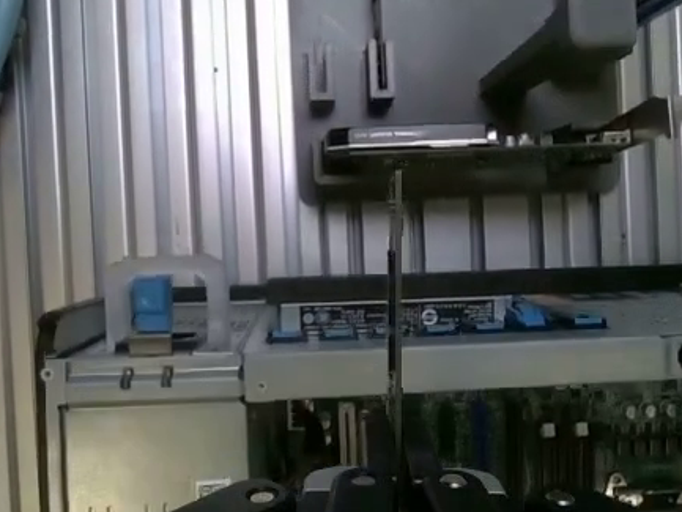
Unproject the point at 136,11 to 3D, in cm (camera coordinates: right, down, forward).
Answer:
(-12.7, -15.2, 38.2)

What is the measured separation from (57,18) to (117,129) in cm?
7.8

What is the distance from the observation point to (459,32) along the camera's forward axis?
0.386 meters

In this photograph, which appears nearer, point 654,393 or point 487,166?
point 487,166

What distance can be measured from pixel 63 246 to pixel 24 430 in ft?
0.383

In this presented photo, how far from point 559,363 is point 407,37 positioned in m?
0.238

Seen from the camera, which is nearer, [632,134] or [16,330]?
[632,134]

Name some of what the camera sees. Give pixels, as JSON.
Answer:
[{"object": "ram", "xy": [391, 285]}]

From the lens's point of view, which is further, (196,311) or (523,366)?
(196,311)

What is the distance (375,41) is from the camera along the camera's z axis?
36.6 cm

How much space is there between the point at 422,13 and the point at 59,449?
1.030ft

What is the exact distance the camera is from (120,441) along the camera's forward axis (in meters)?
0.225

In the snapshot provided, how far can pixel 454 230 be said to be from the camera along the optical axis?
0.400m

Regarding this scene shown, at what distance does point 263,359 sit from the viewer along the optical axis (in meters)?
0.223

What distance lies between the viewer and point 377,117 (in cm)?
38.5

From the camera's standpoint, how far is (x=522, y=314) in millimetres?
262

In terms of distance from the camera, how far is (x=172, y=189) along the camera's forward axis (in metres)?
0.387

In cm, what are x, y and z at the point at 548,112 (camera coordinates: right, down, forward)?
(13.3, -9.2, 39.2)
